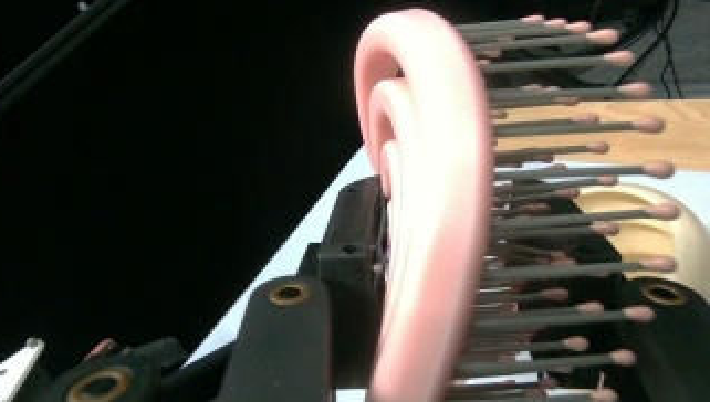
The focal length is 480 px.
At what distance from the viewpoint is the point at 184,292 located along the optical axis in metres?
1.199

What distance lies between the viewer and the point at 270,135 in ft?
4.098

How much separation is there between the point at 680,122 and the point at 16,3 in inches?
45.13

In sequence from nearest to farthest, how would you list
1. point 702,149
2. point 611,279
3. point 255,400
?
point 255,400, point 611,279, point 702,149

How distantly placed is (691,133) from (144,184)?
41.44 inches

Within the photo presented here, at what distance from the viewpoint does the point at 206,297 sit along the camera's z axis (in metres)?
1.228

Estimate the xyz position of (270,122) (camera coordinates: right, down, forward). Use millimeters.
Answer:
(-210, -200, 1243)

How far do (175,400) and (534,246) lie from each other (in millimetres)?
60

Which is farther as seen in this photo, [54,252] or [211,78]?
[211,78]

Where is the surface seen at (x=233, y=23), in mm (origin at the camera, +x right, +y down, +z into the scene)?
(-283, -420, 1151)

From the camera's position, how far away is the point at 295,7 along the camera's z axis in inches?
48.08

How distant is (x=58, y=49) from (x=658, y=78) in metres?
1.435

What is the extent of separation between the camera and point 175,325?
1201 millimetres

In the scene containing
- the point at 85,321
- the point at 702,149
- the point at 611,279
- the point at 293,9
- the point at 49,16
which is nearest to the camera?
the point at 611,279

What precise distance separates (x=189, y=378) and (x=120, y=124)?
1.124 m

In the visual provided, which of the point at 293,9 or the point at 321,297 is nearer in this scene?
the point at 321,297

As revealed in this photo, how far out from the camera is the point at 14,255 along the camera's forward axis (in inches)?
39.94

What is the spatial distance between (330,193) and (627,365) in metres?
0.581

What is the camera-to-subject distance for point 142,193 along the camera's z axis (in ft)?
3.667

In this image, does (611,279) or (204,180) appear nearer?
(611,279)

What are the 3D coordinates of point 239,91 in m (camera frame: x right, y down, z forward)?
(-0.275, -0.266, 1.189)

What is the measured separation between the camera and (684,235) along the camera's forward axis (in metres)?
0.200

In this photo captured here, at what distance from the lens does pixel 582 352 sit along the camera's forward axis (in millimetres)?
73
